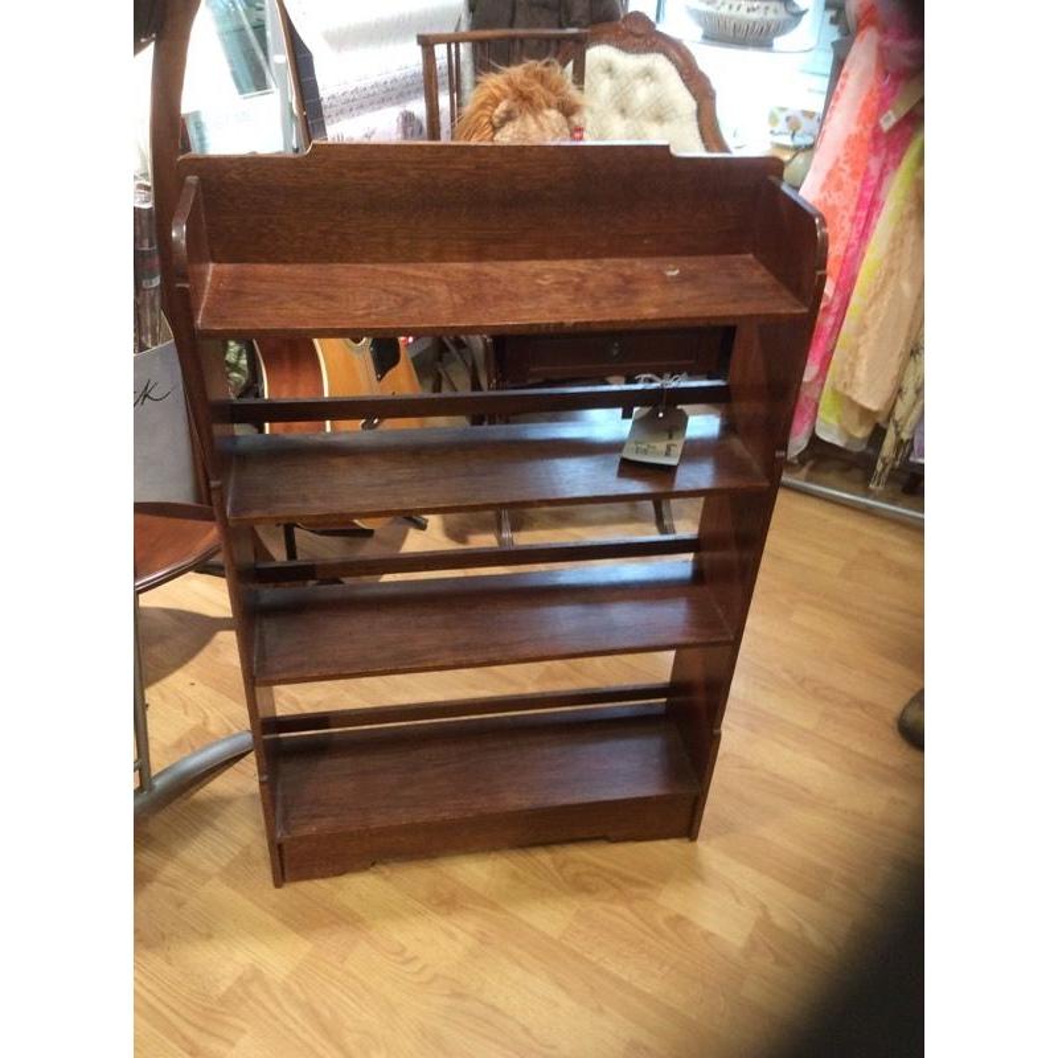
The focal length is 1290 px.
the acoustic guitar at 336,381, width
0.37 meters

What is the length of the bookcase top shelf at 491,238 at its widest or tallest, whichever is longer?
0.82 meters

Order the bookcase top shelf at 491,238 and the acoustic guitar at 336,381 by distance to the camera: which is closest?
the bookcase top shelf

